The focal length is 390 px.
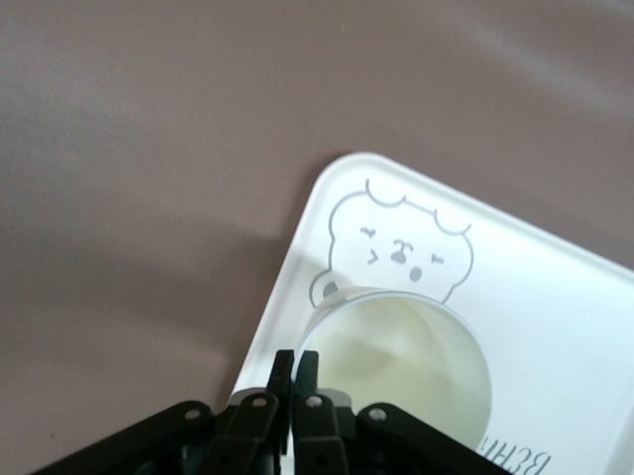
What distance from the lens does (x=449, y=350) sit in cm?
17.1

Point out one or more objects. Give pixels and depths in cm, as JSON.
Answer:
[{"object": "tray", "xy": [555, 297], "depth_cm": 27.0}]

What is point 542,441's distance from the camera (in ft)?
0.924

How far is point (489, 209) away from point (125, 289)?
0.231 meters

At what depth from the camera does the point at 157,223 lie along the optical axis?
0.222 m

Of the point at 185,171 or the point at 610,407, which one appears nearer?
the point at 185,171

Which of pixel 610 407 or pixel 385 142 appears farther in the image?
pixel 610 407

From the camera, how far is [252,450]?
88mm

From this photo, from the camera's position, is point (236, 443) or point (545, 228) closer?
point (236, 443)

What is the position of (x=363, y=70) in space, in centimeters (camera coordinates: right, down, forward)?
(2.6, -10.4, 23.3)

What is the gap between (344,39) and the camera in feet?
0.751

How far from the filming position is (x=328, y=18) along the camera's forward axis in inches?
8.90

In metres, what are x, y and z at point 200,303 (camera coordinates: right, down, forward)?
(-0.072, 0.037, 0.232)

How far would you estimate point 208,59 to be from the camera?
21.7cm

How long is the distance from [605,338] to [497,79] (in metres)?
0.204

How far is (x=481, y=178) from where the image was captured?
0.832 ft

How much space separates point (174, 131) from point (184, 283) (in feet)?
0.292

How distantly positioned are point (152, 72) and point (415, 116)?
158mm
